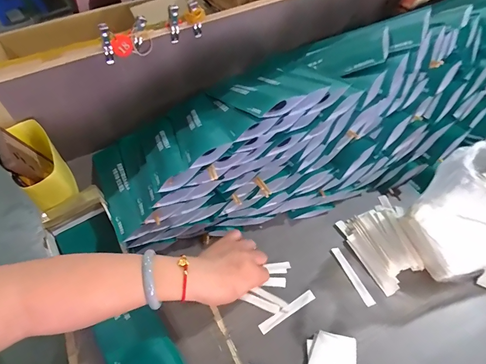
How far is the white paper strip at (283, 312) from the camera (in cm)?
45.5
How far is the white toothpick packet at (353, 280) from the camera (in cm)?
47.9
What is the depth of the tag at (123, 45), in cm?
53.0
